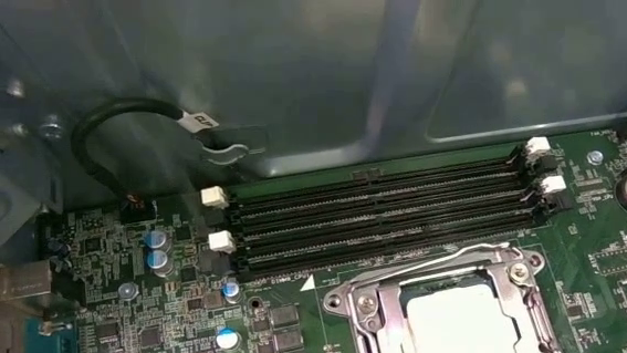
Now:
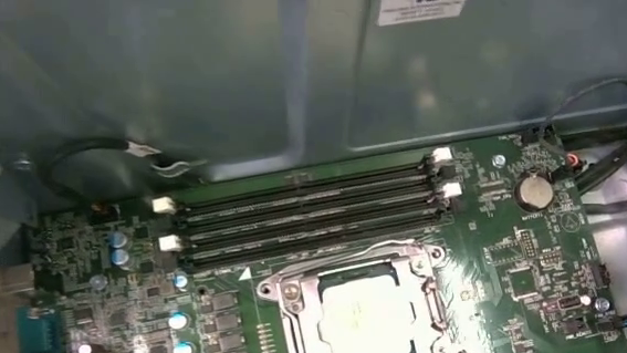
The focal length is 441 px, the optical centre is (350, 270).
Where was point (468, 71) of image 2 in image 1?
[592, 30]
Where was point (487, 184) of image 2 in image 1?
[584, 183]
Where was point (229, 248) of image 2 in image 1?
[288, 252]
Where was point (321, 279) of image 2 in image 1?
[402, 289]
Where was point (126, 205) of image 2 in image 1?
[164, 202]
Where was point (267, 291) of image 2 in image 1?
[335, 304]
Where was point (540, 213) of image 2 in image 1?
out of view
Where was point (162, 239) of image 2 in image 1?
[211, 236]
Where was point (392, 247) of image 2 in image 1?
[482, 253]
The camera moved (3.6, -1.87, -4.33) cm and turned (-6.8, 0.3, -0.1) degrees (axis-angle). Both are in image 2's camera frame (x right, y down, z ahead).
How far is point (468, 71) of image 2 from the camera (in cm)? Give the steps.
Same point in image 1: (592, 30)
Lens distortion: small
With the camera's turn undone = (592, 30) rotated by (6.8, -0.3, 0.1) degrees = (608, -42)
Disparity in x = 608 - 468 = 140 px
Pixels from centre = 608 - 350 = 258 px
Depth = (focal length · move right - pixels from centre · move ahead) / disparity = (441 · 3.6 - 258 · (-4.33)) / 140 = (1587.6 - (-1117.14)) / 140 = 2704.74 / 140 = 19.3 cm
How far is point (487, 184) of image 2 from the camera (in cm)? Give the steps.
Same point in image 1: (584, 183)
Lens distortion: small
With the camera's turn undone = (584, 183) rotated by (6.8, -0.3, 0.1) degrees = (588, 128)
Disparity in x = 588 - 487 = 101 px
Pixels from centre = 588 - 350 = 238 px
Depth = (focal length · move right - pixels from centre · move ahead) / disparity = (441 · 3.6 - 238 · (-4.33)) / 101 = (1587.6 - (-1030.54)) / 101 = 2618.14 / 101 = 25.9 cm
